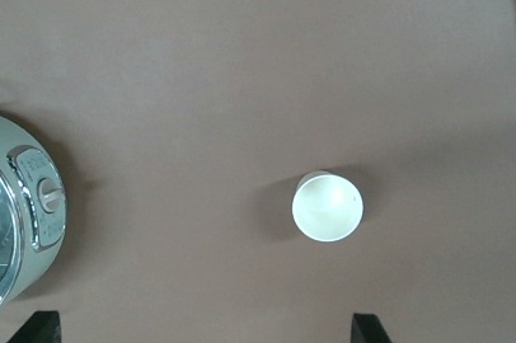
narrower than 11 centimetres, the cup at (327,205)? Yes.
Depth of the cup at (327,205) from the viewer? 55.5 centimetres.
